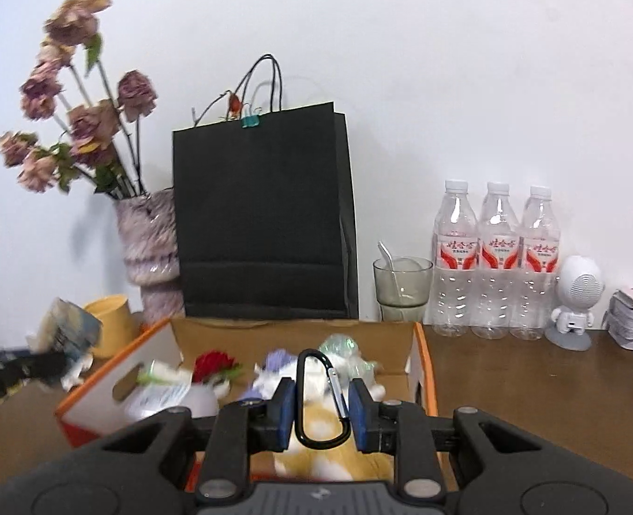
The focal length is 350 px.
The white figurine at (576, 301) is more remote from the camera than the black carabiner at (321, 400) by 117 millimeters.
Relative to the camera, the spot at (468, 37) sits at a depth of 409 millimeters.
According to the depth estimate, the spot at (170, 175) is 605 millimeters from the camera.
